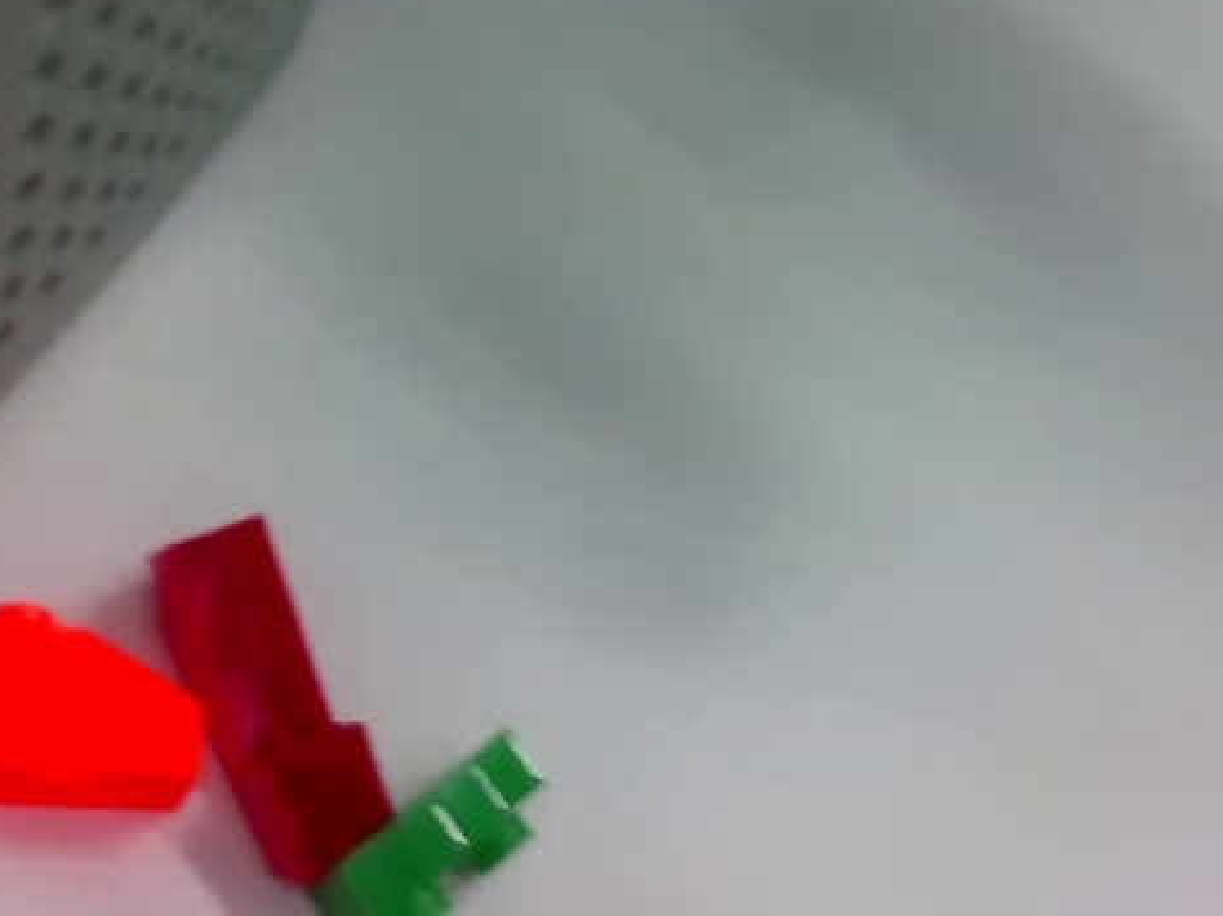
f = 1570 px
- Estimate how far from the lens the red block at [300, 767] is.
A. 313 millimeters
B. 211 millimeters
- B
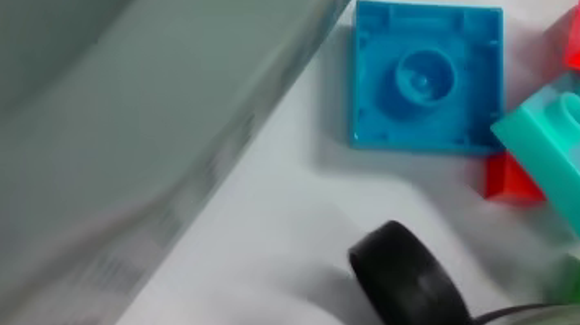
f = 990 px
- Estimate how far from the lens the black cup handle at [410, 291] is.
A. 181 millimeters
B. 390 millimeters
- A
